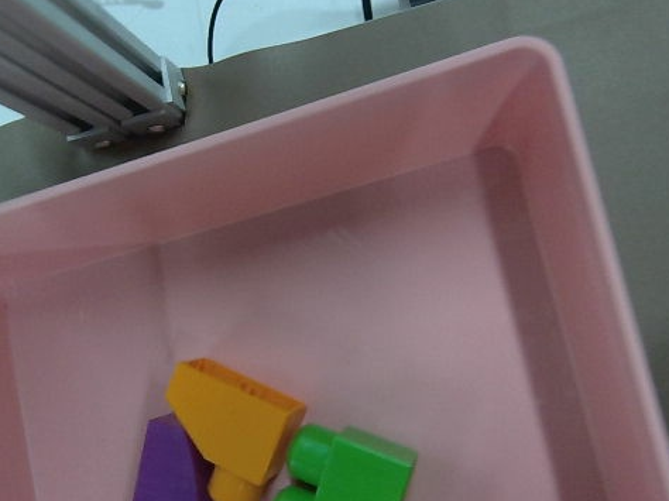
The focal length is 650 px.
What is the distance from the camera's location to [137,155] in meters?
0.373

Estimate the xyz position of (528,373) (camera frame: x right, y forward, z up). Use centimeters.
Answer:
(9.4, 31.6, -6.0)

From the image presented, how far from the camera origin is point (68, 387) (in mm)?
369

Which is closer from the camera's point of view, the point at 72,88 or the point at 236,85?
the point at 72,88

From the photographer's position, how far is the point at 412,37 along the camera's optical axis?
34.9cm

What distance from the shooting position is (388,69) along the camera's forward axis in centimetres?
35.0

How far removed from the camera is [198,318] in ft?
1.170

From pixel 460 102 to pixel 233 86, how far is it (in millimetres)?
147

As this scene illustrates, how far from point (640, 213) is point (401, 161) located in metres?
0.117

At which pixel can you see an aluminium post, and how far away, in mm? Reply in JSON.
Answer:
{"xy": [17, 14], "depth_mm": 243}

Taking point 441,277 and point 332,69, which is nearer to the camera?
point 441,277

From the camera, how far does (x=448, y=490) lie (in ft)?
1.046

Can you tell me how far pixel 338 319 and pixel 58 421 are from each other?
17.3cm

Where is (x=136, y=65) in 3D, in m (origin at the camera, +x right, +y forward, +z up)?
(-0.100, 0.330, 0.093)

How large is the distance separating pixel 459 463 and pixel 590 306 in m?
0.111

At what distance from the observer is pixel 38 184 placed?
388mm

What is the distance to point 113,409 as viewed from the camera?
1.187ft

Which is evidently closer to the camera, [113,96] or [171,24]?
[113,96]
